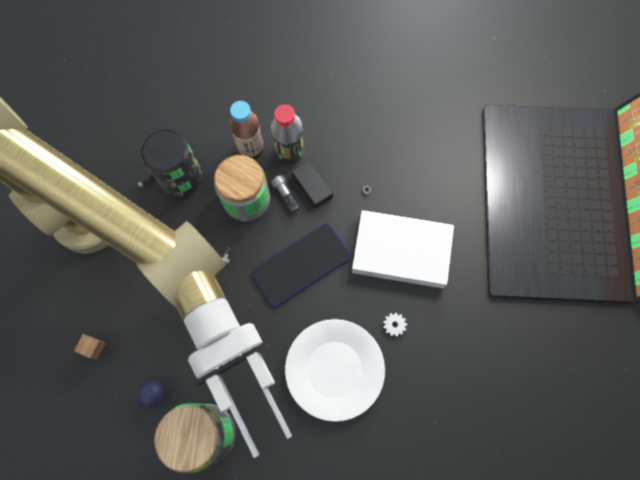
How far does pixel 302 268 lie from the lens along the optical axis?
3.147ft

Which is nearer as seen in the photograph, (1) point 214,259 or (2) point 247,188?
(1) point 214,259

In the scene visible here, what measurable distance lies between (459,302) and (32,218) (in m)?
0.66

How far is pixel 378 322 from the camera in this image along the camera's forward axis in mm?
942

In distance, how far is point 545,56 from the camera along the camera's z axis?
1076mm

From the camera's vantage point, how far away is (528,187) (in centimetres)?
99.2

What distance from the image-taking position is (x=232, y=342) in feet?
2.47

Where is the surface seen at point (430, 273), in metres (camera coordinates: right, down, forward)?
(0.177, 0.054, 0.933)

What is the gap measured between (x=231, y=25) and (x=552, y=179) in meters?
0.65

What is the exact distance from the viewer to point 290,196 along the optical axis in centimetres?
98.3

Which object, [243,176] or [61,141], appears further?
[61,141]

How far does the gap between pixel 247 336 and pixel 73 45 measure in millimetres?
696

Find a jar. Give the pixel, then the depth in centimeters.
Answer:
[194, 437], 75.4 centimeters

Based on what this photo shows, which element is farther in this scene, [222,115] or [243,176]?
[222,115]

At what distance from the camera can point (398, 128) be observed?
1.04 m

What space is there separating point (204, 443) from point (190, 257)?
24.1 cm

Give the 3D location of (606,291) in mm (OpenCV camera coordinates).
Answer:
(462, 83, 941)

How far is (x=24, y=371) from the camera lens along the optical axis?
3.033ft
